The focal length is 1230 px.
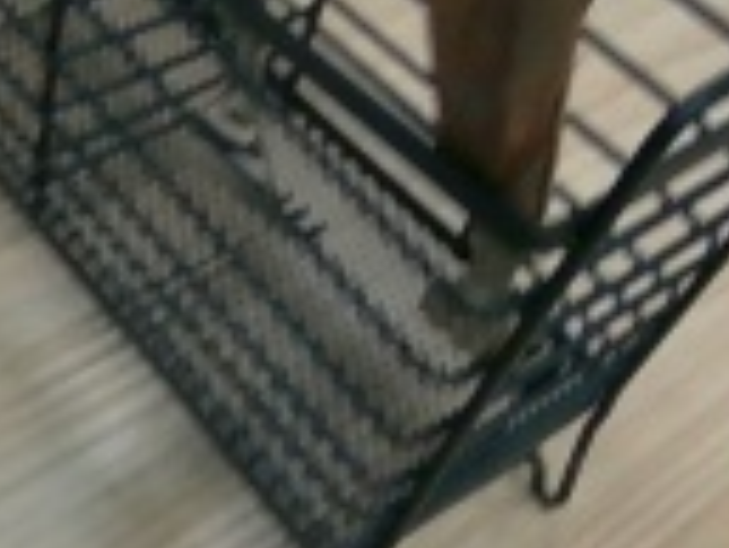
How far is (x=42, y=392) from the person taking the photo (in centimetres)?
27.1

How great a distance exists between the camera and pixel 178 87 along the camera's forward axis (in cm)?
34.1

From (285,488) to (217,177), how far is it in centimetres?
9.3

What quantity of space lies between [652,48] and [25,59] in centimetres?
19.4

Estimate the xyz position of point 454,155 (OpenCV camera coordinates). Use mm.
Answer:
(10, -14, 157)

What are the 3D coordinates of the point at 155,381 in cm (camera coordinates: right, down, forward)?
(-4.9, 2.5, 28.1)

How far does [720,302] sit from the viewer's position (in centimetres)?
34.3

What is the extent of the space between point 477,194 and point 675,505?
16.3cm

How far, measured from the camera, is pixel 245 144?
33.2 cm

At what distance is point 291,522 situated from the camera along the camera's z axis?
0.256 meters

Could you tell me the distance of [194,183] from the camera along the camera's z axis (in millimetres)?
321

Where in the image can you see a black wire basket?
(307, 200)

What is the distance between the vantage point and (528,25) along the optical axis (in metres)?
0.123

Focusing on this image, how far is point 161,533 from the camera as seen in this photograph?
0.257m
